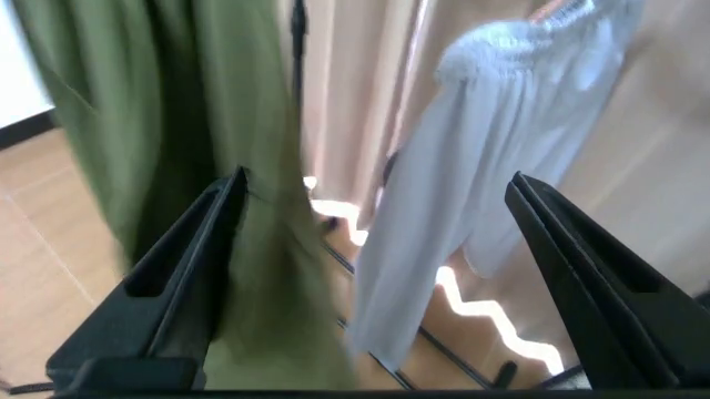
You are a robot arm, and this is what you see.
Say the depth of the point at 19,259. About 127.4cm.
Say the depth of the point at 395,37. About 77.6cm.
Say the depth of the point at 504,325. About 110.0cm.
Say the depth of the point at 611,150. About 66.4cm.
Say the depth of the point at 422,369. About 101.9cm.
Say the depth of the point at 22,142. About 158.3cm.
